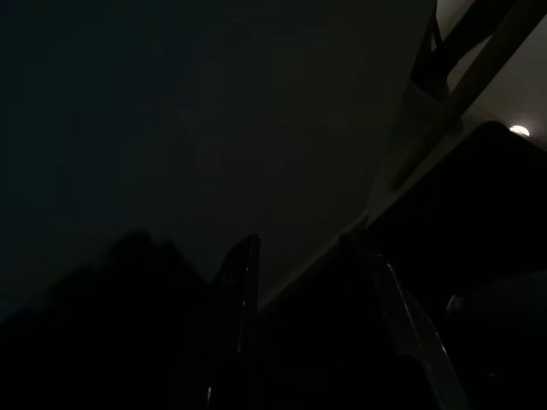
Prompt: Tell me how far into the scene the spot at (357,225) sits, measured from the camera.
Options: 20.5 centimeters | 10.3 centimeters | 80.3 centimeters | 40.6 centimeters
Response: 80.3 centimeters

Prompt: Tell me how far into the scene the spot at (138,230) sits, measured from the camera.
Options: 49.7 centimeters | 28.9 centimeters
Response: 28.9 centimeters

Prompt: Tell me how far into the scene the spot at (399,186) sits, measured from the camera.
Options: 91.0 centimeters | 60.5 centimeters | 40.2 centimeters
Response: 91.0 centimeters

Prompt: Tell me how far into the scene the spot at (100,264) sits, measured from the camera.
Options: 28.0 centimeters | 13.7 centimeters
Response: 28.0 centimeters

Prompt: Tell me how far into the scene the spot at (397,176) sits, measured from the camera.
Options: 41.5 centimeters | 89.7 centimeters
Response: 89.7 centimeters

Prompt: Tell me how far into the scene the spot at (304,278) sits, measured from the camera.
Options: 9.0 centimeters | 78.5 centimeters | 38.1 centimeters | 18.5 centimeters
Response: 78.5 centimeters

